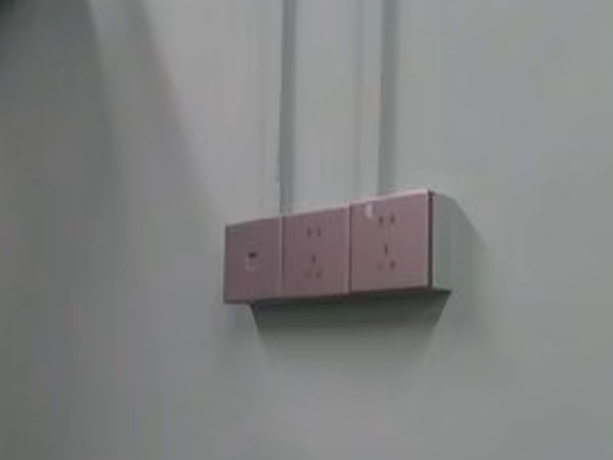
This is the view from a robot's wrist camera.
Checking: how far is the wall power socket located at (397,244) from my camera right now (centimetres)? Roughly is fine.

~79 centimeters

